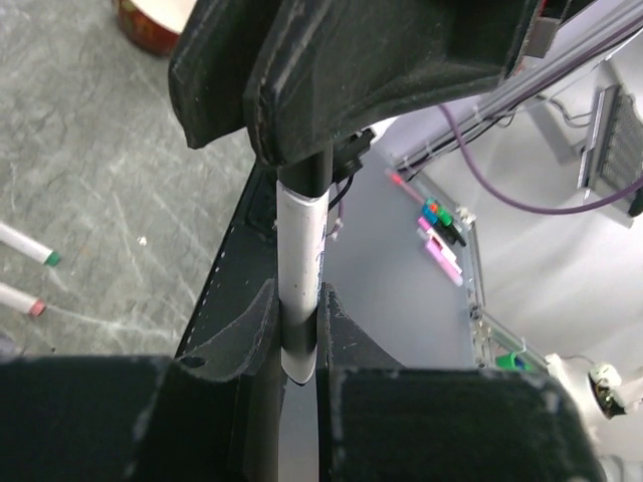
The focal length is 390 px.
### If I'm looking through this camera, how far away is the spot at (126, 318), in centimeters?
I'd say 33.9 cm.

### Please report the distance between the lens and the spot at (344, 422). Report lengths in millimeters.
About 32 mm from the camera.

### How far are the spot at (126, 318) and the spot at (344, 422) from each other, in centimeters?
35.4 cm

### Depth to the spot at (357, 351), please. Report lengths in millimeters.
Its depth is about 83 mm.

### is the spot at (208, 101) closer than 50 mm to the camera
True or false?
False.

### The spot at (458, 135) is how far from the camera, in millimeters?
720 mm, roughly.

